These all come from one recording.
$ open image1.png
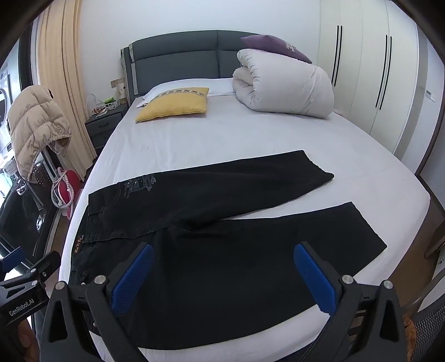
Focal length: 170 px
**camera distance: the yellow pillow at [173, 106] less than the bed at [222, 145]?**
No

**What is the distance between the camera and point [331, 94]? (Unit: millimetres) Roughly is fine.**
It's roughly 821 millimeters from the lens.

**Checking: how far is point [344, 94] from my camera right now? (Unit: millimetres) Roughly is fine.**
It's 1496 millimeters away.

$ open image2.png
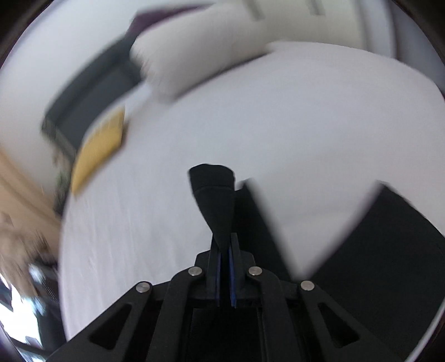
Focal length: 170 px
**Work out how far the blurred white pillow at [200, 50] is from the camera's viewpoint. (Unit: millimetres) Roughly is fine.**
Estimated at 501 millimeters.

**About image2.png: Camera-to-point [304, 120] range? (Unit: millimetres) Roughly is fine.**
271 millimeters, roughly.

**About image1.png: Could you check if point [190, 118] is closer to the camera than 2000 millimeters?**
Yes

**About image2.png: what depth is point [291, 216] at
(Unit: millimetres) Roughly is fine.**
189 millimeters or so.

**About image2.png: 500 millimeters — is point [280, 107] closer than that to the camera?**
Yes

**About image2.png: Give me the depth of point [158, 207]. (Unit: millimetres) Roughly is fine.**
Approximately 304 millimeters.

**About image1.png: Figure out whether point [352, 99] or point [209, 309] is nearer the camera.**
That would be point [209, 309].

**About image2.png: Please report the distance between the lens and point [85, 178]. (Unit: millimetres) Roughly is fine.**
The camera is 619 millimeters from point [85, 178].

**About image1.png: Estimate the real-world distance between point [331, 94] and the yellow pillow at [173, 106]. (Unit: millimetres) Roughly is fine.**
I get 990 millimeters.

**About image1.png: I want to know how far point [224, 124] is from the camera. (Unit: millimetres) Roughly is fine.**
Roughly 781 millimeters.

